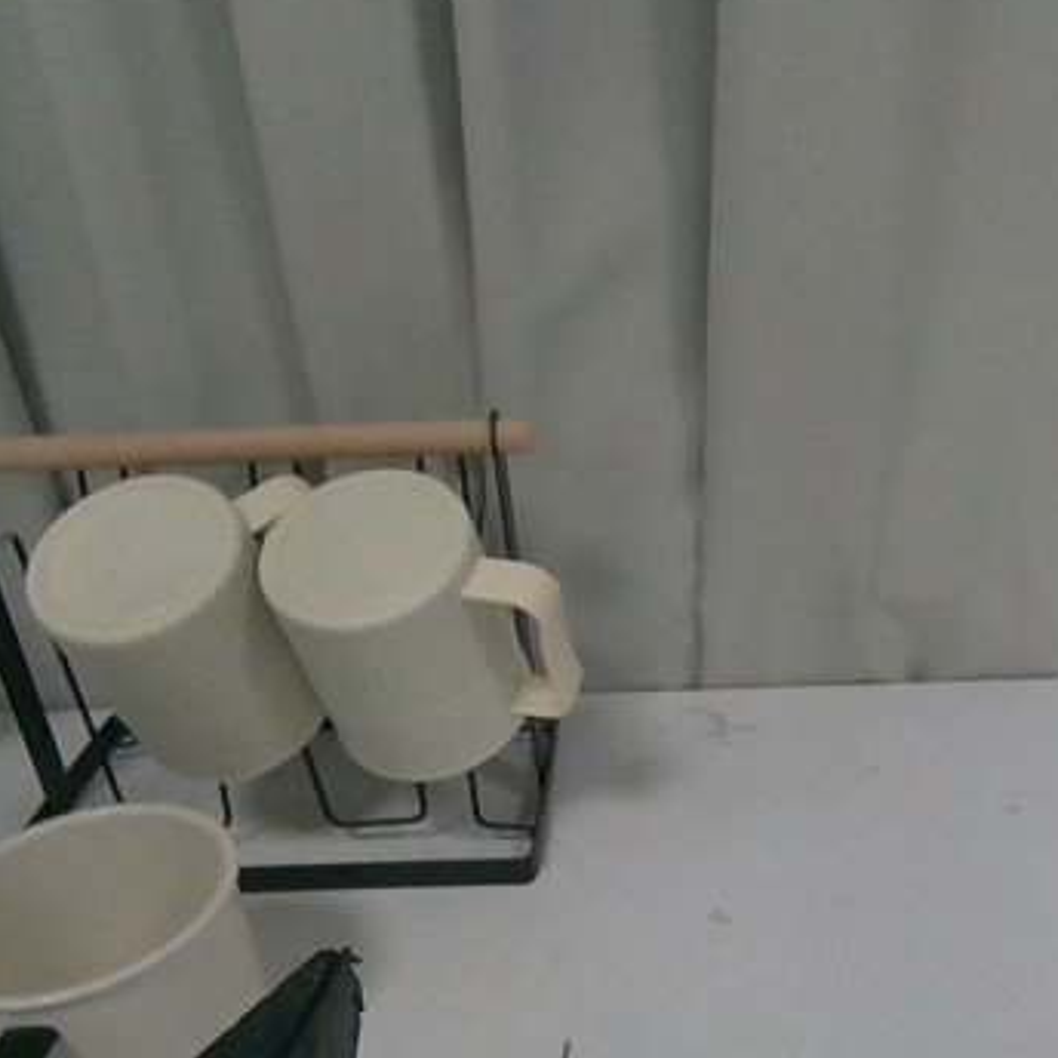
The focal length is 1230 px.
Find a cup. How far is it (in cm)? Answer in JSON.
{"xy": [382, 588], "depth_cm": 41.0}
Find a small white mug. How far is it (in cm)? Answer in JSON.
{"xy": [96, 927], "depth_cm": 41.8}
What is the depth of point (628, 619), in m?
0.605
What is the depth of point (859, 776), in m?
0.568
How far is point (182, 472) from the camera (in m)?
0.504
